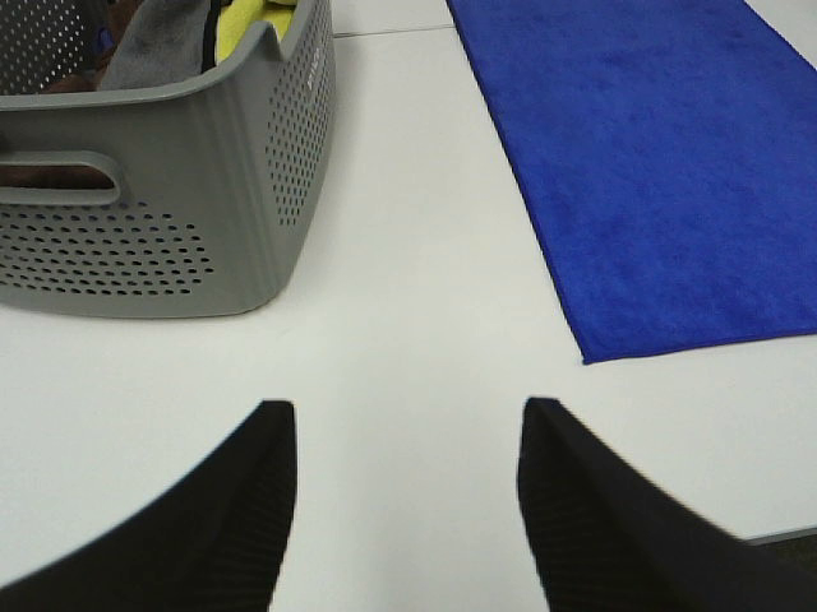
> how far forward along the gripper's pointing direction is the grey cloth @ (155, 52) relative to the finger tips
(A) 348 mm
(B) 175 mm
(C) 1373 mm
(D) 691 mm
A
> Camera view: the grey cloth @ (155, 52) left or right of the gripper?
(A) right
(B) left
B
